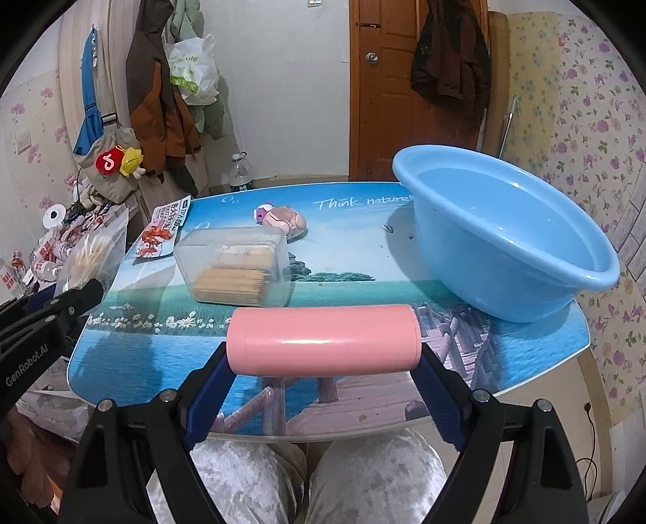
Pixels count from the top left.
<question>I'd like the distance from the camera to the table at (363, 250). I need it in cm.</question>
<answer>25.2 cm</answer>
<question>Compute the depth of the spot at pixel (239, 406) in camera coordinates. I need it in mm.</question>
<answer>138 mm</answer>
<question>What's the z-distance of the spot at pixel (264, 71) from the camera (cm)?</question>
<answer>103.5 cm</answer>
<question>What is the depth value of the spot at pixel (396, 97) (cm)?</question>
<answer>114.5 cm</answer>
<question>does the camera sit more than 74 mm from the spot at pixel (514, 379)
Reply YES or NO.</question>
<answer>YES</answer>
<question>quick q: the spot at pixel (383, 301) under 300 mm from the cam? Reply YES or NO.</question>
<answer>YES</answer>
